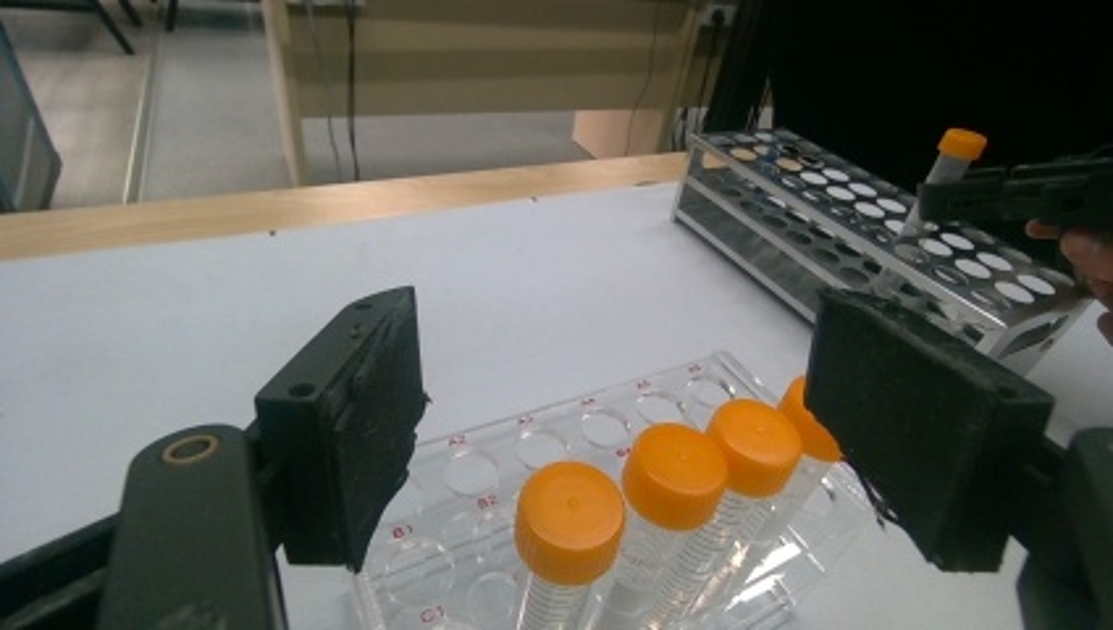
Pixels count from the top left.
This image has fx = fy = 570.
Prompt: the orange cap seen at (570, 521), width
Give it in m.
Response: 0.020

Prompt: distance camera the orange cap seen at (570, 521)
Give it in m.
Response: 0.105

